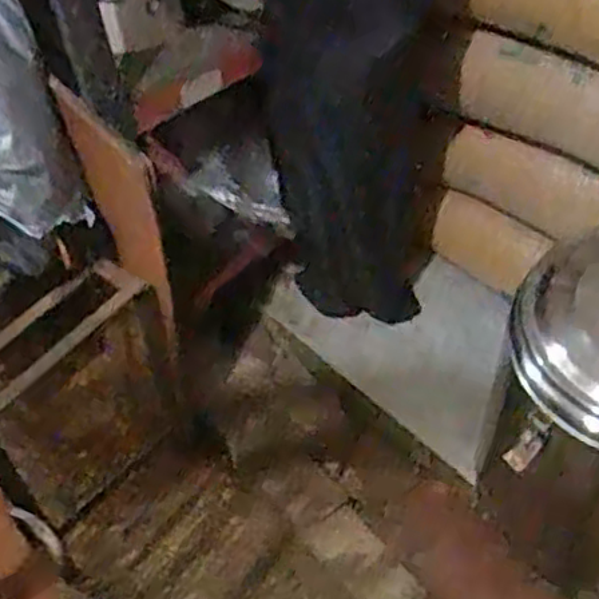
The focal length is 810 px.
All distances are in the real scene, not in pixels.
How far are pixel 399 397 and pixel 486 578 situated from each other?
482 mm

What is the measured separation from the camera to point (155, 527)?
1.32 m

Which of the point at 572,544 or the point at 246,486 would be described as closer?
the point at 572,544

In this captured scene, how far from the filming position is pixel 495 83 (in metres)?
1.30

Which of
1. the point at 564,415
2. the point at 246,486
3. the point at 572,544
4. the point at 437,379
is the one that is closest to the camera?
the point at 564,415

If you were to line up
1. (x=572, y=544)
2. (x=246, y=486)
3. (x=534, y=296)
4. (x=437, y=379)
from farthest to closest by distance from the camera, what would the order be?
(x=437, y=379) → (x=246, y=486) → (x=572, y=544) → (x=534, y=296)

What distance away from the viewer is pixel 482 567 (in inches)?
47.00

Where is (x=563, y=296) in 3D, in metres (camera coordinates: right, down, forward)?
(0.333, -0.004, 1.016)

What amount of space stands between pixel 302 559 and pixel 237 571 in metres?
0.11

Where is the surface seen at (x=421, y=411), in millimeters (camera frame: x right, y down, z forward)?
(244, 223, 1590)

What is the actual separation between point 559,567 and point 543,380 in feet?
1.30

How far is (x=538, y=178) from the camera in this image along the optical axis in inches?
51.95

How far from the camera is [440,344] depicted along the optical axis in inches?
60.44

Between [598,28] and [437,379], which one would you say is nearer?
[598,28]

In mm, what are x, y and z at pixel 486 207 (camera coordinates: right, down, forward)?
(324, -156, 1416)

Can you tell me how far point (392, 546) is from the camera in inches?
48.51

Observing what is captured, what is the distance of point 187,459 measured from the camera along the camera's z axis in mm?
1379

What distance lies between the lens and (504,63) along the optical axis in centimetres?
125.6

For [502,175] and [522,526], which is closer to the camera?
[522,526]

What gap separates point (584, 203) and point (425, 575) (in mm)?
635

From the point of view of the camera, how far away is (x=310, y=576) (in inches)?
48.17

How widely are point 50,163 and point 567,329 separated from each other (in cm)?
66.4

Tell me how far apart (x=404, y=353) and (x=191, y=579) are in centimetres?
60.6
